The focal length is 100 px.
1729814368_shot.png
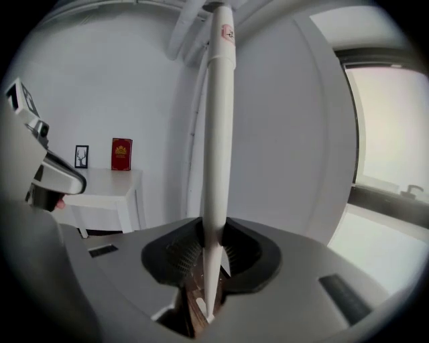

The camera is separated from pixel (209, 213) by 0.085 m.
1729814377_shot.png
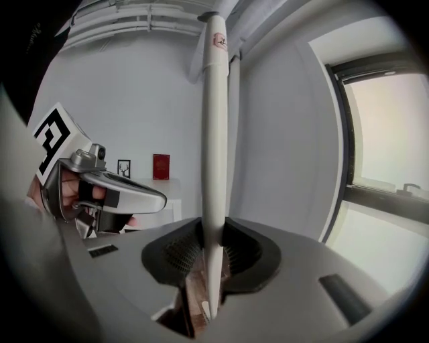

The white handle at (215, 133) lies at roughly 0.076 m from the camera.
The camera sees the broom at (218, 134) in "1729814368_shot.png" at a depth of 0.074 m.
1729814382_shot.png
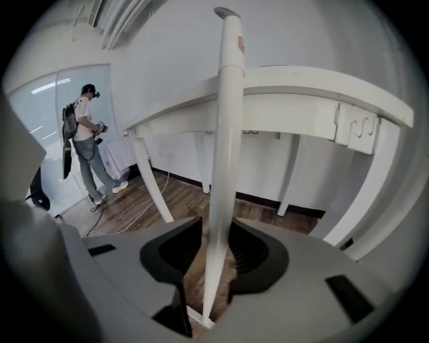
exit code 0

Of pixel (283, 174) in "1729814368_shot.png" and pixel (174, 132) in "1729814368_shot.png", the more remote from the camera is pixel (174, 132) in "1729814368_shot.png".
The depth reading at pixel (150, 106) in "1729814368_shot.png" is 0.741 m.
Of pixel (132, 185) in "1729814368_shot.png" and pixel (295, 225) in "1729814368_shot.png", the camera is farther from pixel (132, 185) in "1729814368_shot.png".
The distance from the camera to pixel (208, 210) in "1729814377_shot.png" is 0.085 m.
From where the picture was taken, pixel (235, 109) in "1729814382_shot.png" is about 0.071 m away.
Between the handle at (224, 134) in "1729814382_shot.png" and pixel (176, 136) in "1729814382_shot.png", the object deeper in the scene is pixel (176, 136) in "1729814382_shot.png".
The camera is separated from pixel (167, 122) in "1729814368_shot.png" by 0.854 m.
